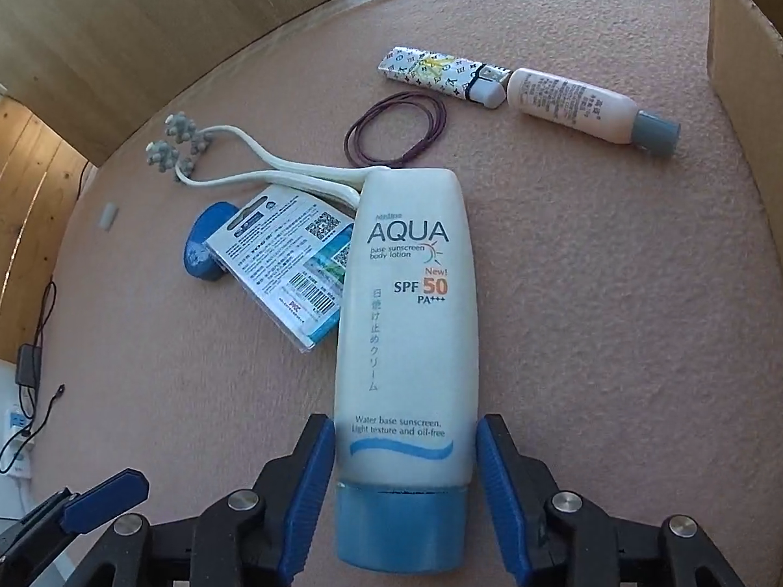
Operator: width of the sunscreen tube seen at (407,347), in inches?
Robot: Maybe 1.8 inches.
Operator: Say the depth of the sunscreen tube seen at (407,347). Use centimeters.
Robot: Close to 12.3 centimeters.
